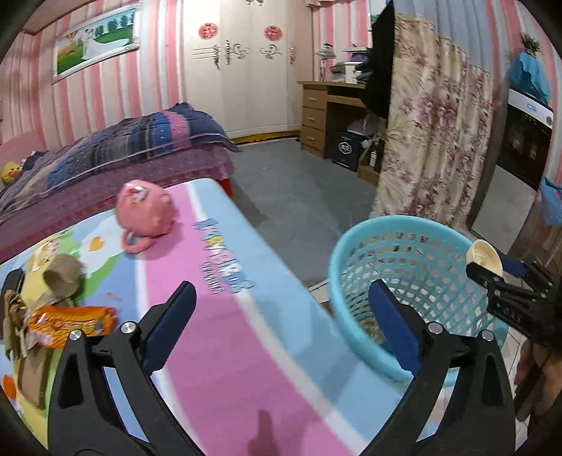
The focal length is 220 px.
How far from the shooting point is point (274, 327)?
17.9cm

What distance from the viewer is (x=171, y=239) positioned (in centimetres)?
27.1

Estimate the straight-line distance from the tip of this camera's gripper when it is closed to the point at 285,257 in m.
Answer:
0.828

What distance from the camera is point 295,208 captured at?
1266mm

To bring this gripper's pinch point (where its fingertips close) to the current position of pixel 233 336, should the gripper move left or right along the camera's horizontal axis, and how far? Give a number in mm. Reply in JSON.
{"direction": "left", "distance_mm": 41}

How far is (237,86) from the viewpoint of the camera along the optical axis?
6.609ft

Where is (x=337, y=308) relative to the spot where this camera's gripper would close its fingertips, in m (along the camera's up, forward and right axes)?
(-0.041, 0.047, 0.050)

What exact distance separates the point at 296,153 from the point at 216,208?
1.915 metres

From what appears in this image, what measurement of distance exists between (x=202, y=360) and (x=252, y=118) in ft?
8.394

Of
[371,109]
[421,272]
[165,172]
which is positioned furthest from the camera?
[371,109]

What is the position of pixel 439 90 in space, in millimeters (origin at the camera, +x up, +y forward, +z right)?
(432, 464, 516)

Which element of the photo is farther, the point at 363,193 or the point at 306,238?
the point at 363,193

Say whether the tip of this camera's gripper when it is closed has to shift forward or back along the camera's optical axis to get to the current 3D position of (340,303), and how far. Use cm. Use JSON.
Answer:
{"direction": "forward", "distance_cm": 4.8}

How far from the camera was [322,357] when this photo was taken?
15.3 centimetres

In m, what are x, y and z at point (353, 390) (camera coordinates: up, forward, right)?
(-0.131, 0.125, 0.056)

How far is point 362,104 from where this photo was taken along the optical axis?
1.315 metres

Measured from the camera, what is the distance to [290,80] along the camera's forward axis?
222.6 cm

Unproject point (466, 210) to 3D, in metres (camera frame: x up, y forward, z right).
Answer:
(0.069, 0.874, 1.026)

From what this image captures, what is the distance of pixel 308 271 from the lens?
88.4 centimetres

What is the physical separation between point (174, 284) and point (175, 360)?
0.288ft

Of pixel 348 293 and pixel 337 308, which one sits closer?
pixel 337 308

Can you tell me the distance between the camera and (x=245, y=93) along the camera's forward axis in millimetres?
2101

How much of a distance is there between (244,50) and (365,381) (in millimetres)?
2659

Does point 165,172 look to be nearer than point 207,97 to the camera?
Yes

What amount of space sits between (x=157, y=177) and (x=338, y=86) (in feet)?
5.083

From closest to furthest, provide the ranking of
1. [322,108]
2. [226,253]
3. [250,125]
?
[226,253] < [322,108] < [250,125]

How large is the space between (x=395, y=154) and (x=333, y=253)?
21.06 inches
